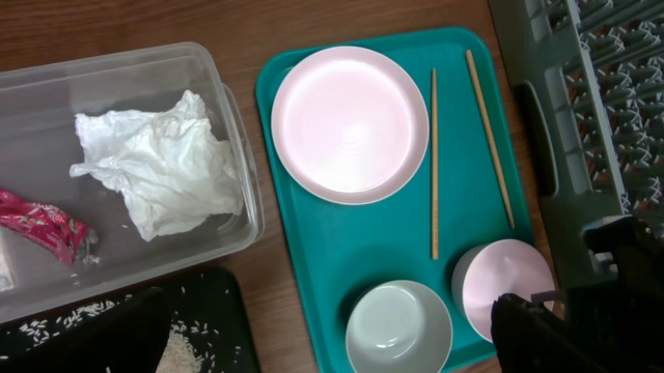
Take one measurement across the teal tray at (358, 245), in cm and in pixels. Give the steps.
Physical size ≈ 30.6 cm
Opposite edges: (285, 229), (518, 176)
Size in the image = √((518 − 285)² + (229 − 176)²) = 239 px
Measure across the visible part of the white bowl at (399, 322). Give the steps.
Physical size ≈ 11.5 cm
Opposite edges: (348, 326), (451, 326)
Size in the image = 451 − 348 = 103 px
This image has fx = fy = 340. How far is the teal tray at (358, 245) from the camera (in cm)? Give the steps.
Distance from the camera = focal length × physical size / size in the image = 340 × 30.6 / 239 = 43.5 cm
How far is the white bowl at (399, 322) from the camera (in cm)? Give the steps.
Distance from the camera = focal length × physical size / size in the image = 340 × 11.5 / 103 = 38.0 cm
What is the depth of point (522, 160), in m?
0.453
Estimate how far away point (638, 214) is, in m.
0.457
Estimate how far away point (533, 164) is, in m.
0.456
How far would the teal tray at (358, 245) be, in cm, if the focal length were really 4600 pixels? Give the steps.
Distance from the camera = focal length × physical size / size in the image = 4600 × 30.6 / 239 = 589.0 cm
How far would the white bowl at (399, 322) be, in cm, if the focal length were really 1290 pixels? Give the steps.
Distance from the camera = focal length × physical size / size in the image = 1290 × 11.5 / 103 = 144.0 cm
